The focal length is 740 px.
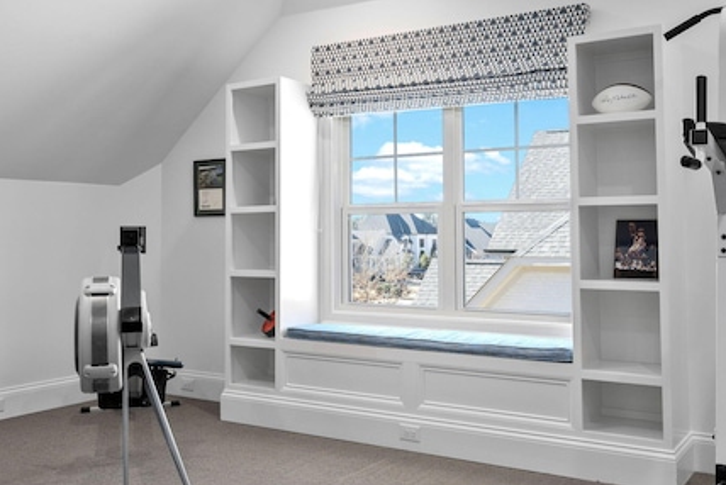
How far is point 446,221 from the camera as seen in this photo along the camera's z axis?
14.8 ft

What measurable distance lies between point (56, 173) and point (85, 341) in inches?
103

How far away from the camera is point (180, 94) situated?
17.3 feet

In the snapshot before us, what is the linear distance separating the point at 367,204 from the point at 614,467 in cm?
227

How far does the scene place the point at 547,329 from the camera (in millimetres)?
4123

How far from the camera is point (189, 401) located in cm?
539

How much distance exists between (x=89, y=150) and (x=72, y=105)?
1.62 ft

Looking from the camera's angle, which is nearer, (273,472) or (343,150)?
(273,472)

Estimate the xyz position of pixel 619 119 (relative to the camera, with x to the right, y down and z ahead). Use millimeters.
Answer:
(1229, -588, 3492)

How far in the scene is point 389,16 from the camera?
4.68 m

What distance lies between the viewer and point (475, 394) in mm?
3925

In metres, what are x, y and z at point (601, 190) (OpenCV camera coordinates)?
(1.27, -0.27, 3.88)

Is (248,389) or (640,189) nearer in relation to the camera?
(640,189)

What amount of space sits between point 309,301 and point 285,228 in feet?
1.75

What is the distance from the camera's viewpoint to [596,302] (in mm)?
3787

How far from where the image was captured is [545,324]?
4.13 m

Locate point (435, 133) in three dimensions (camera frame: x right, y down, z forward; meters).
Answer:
(0.45, -0.68, 4.62)

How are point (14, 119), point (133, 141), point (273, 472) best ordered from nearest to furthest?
point (273, 472) → point (14, 119) → point (133, 141)

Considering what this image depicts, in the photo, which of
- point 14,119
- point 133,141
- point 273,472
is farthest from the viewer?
point 133,141

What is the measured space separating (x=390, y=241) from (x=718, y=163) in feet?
8.36

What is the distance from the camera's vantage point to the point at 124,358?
3062 millimetres

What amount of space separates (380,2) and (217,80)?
1410 millimetres
